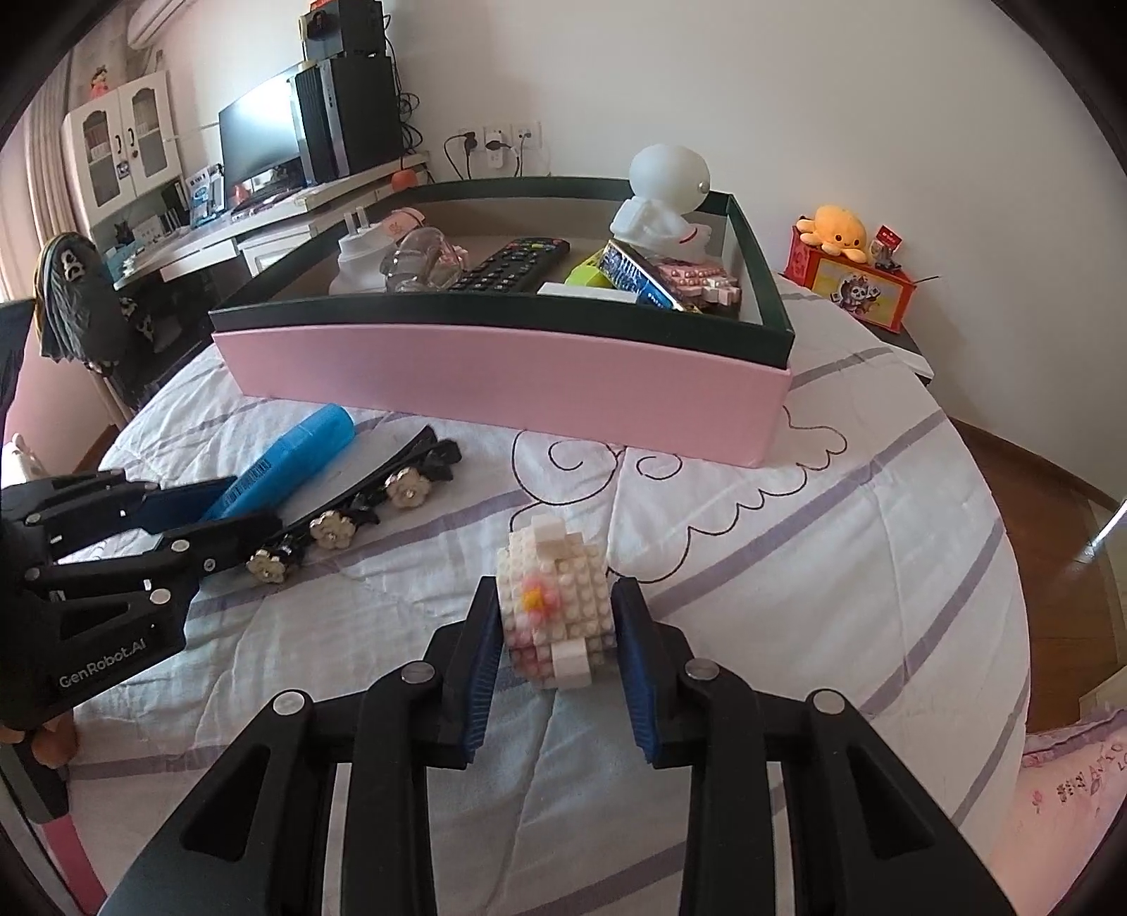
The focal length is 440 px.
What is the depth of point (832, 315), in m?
0.236
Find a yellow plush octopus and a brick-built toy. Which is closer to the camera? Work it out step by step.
Yellow plush octopus: at (835, 230), depth ~ 74.2 cm
Brick-built toy: at (553, 592), depth ~ 9.2 cm
Compare the depths: 9.2 < 74.2
Closer to the camera: brick-built toy
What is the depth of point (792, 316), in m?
0.231
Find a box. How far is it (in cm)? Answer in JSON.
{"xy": [874, 294], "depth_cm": 79.8}
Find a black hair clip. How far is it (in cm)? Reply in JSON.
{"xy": [405, 478], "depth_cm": 14.5}
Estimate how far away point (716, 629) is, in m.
0.114
